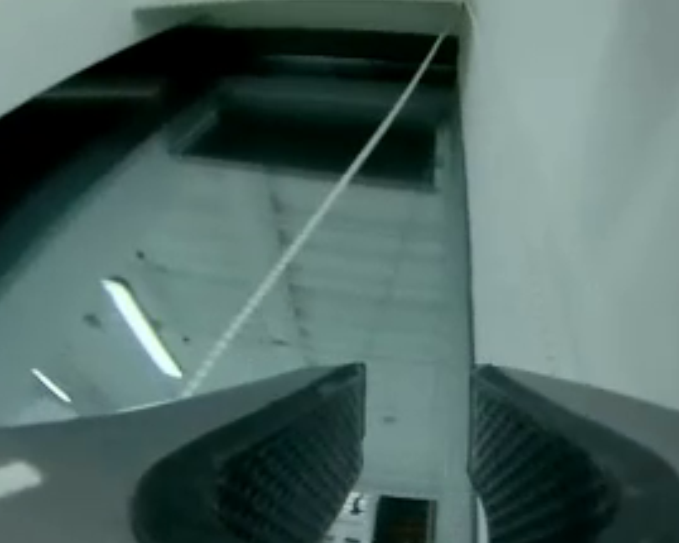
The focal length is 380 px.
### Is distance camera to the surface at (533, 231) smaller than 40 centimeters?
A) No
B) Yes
B

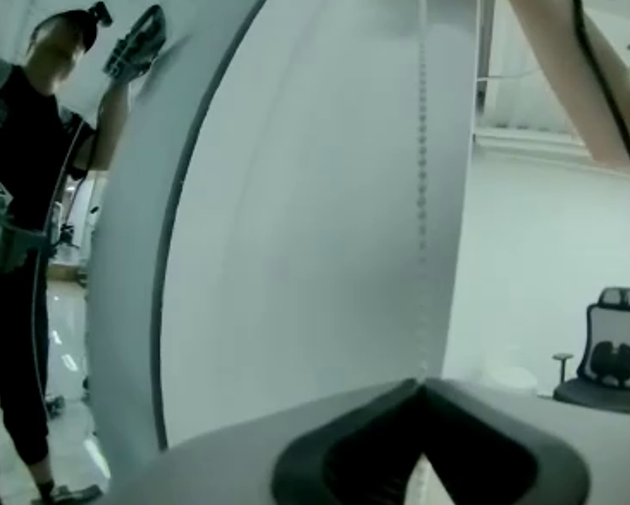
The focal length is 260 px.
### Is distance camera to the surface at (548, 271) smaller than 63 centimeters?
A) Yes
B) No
B

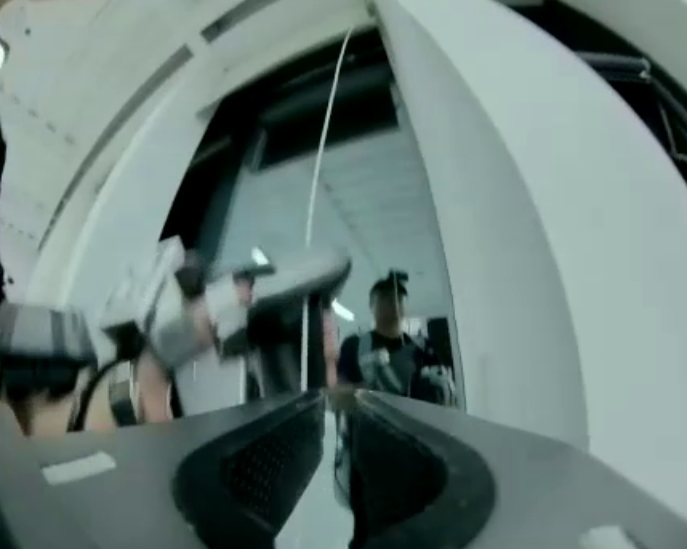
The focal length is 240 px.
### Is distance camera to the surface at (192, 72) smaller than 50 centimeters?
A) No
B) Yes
A

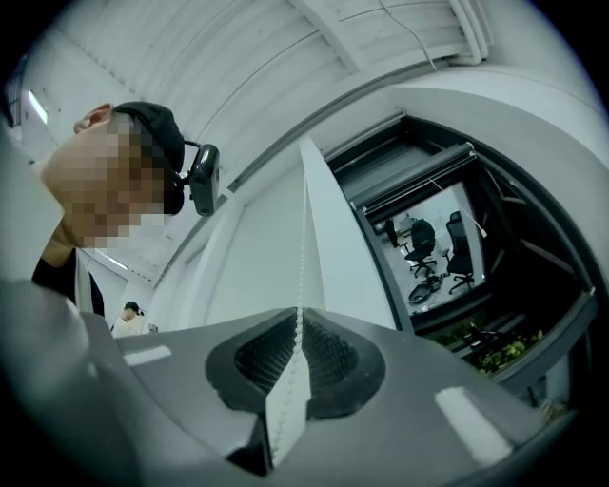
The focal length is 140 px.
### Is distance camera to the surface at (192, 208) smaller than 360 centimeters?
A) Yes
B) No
A

